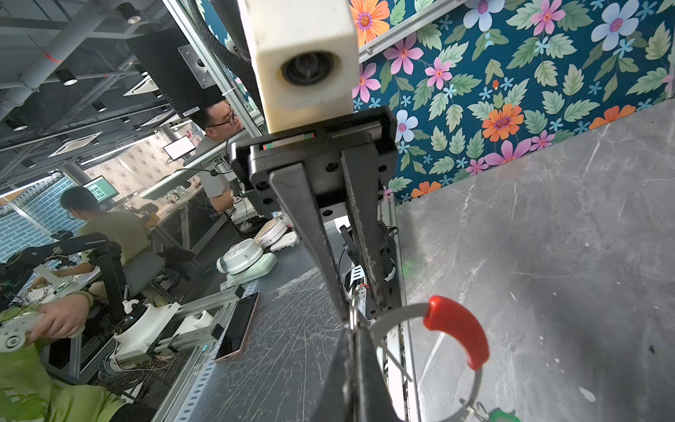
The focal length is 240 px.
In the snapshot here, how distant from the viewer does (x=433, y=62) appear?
60.5 centimetres

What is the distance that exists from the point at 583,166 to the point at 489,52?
0.325m

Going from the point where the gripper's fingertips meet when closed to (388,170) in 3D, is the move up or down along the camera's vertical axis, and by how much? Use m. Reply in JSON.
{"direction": "up", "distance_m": 0.072}

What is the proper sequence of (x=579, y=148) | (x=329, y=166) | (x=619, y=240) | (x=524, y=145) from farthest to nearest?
(x=524, y=145)
(x=579, y=148)
(x=619, y=240)
(x=329, y=166)

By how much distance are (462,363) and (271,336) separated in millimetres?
400

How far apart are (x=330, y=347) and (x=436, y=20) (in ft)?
2.332

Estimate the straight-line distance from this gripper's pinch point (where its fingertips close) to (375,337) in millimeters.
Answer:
23

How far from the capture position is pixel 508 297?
14.71 inches

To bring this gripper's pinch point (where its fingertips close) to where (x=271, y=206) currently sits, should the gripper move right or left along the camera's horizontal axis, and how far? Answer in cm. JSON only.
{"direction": "left", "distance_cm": 5.7}

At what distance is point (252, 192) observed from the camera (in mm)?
151

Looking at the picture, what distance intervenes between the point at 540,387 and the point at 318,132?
0.370 m

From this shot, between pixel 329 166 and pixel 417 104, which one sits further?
pixel 417 104

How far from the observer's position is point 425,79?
626 mm

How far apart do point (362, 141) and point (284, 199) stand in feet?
0.180

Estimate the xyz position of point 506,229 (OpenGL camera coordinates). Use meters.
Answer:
(0.303, -0.048, -0.475)

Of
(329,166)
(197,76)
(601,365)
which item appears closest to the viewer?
(329,166)

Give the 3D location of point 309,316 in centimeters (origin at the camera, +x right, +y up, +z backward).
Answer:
(-9.8, -23.6, -52.7)

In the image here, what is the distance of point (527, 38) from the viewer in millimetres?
564

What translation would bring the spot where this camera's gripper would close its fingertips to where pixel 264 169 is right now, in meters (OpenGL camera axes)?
(-0.048, 0.068, -0.035)

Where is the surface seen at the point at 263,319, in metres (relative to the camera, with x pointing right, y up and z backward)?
(-0.226, -0.271, -0.592)

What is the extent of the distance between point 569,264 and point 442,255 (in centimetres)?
19.9

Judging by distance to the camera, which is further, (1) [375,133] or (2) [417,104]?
(2) [417,104]

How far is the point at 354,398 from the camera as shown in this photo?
67 millimetres

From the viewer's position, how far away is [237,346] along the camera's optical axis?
1.801 ft

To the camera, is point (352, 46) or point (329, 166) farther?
point (329, 166)

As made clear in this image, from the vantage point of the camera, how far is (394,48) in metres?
0.595

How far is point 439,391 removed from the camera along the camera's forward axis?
1.060 feet
